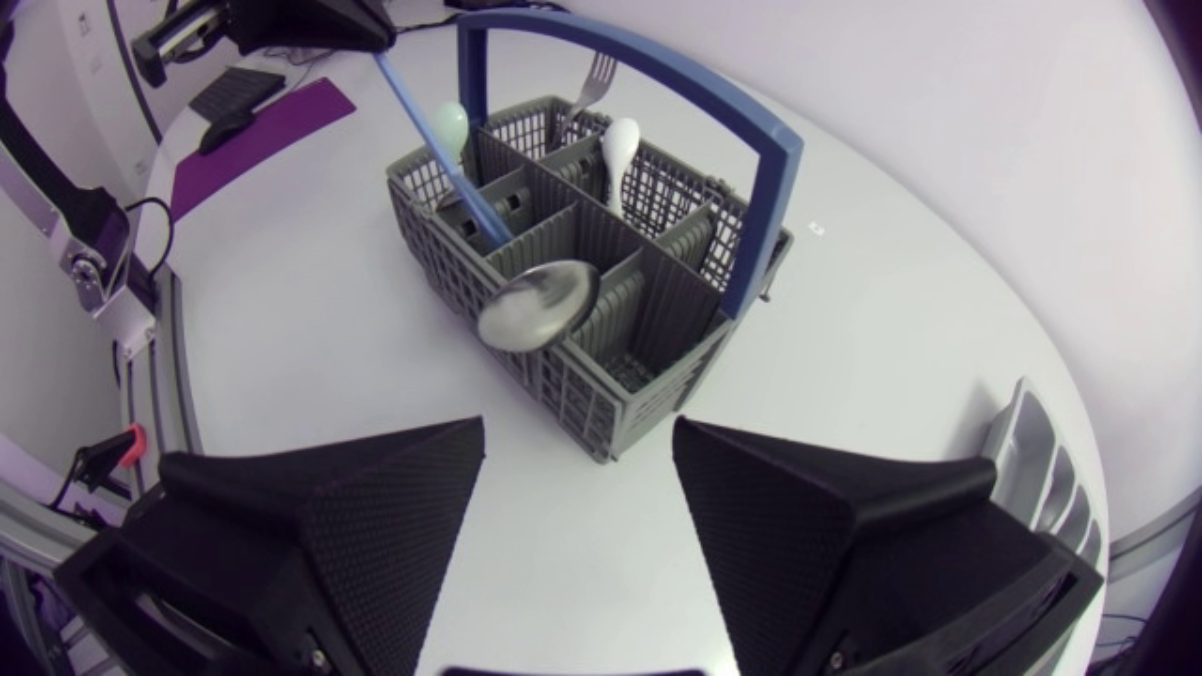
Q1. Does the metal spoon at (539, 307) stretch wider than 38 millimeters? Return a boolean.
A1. false

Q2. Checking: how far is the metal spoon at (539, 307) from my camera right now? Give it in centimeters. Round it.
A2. 14 centimeters

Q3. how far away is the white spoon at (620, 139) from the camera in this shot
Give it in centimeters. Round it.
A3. 27 centimeters

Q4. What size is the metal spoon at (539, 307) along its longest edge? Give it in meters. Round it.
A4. 0.05 meters

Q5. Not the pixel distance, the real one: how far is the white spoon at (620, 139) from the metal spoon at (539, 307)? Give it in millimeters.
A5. 184 millimeters

